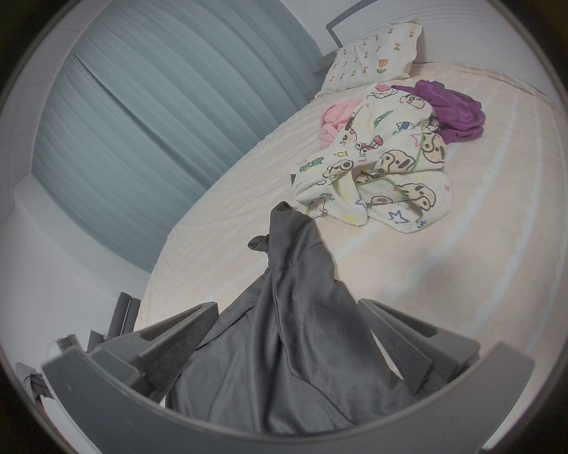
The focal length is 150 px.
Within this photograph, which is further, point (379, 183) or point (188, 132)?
point (188, 132)

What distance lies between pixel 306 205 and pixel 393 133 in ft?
0.575

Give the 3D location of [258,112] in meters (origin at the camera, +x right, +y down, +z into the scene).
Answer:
(-0.210, -0.970, 1.101)

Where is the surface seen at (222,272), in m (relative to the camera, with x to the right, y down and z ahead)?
(-0.138, 0.102, 0.325)

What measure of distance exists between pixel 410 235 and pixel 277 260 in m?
0.171

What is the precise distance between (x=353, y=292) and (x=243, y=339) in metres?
0.161

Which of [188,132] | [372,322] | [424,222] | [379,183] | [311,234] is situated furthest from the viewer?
[188,132]

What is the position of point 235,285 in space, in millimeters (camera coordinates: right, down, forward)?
(-90, 110, 273)

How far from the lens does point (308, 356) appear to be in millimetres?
130

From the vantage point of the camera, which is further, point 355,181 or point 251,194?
point 251,194

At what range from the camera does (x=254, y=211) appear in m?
0.394

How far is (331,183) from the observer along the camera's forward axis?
177 mm

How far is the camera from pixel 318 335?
139 mm

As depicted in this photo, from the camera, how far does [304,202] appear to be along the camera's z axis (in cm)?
23.5

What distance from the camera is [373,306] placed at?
0.243ft

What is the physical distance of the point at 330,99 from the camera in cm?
66.0

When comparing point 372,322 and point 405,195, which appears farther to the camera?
point 405,195

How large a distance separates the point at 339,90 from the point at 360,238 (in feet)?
3.178

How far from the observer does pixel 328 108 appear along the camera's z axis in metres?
0.291

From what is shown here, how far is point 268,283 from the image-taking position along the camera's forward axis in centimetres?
21.1

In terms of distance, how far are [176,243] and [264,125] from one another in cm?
115.4

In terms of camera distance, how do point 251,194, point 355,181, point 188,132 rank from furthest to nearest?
point 188,132, point 251,194, point 355,181

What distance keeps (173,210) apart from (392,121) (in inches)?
72.04
